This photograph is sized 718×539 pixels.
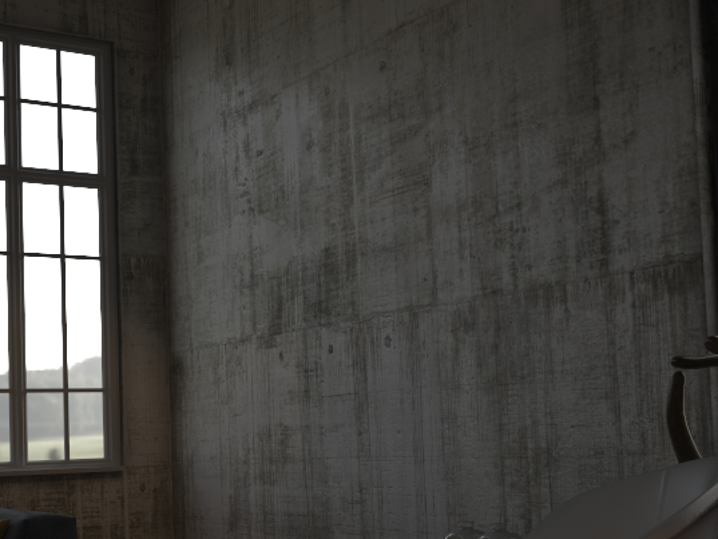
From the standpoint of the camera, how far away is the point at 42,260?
8967 mm

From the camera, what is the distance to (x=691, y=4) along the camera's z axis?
17.7 ft

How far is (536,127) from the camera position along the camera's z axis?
6118mm

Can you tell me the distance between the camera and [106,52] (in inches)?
374

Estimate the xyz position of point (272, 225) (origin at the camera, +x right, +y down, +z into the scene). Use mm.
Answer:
(-601, -301, 8183)

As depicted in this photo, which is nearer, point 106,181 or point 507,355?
point 507,355

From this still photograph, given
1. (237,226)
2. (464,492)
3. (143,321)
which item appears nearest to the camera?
(464,492)

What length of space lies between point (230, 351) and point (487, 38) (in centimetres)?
321

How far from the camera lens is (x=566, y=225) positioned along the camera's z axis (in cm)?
591

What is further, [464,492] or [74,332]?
[74,332]

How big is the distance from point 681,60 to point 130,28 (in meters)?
5.42

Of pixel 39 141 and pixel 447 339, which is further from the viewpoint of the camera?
pixel 39 141

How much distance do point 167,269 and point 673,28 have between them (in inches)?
200

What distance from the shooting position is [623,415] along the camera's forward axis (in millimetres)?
5533

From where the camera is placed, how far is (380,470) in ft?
23.1

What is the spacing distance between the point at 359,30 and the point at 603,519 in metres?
4.23

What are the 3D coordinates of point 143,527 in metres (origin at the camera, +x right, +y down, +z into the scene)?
(-1.68, 2.01, 9.05)

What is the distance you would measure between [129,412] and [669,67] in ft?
17.2

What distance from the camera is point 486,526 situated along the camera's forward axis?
20.5 ft

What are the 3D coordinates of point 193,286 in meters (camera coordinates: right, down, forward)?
(-1.28, 0.13, 9.10)

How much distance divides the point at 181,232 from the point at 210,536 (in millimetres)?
2389

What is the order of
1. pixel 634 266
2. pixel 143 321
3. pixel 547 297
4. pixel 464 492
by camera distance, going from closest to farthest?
pixel 634 266 → pixel 547 297 → pixel 464 492 → pixel 143 321

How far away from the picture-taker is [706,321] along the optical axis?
17.1 feet
